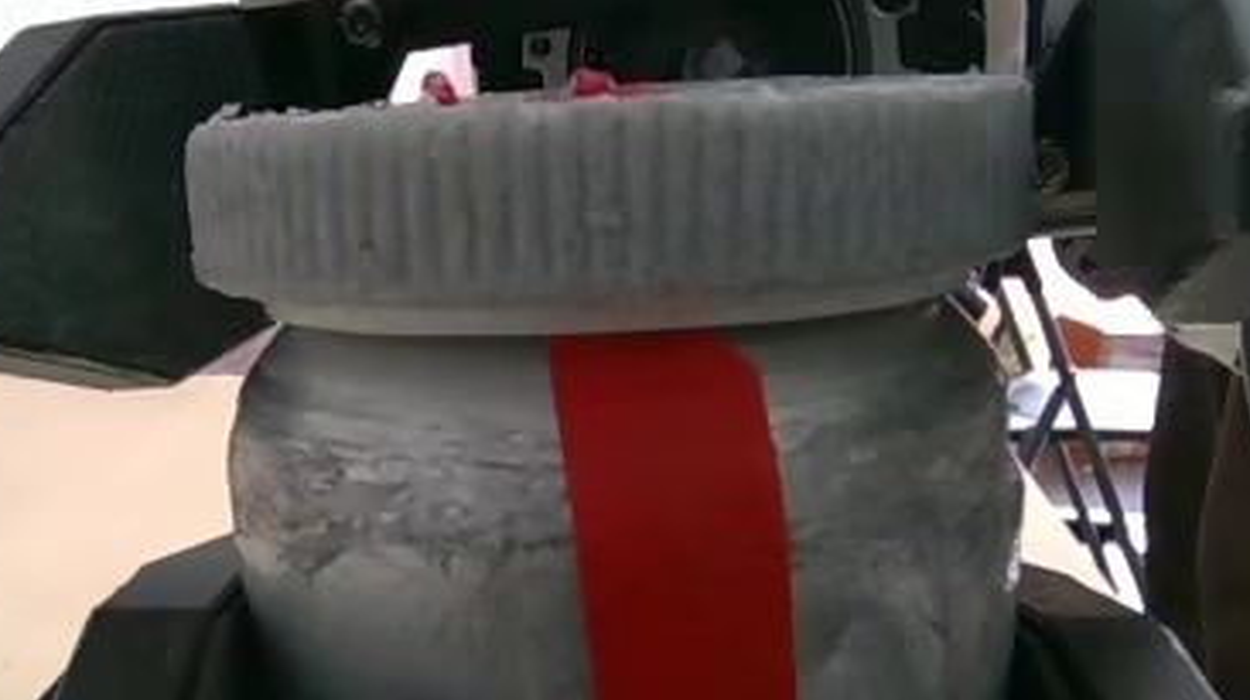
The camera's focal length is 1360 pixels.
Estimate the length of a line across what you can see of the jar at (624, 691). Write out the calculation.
Actual span ≈ 4.2 cm
Edge pixels: (274, 691), (1002, 691)
Span in pixels = 1002 − 274 = 728 px
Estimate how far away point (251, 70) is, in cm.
11.8
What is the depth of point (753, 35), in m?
0.12
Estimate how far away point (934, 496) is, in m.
0.07
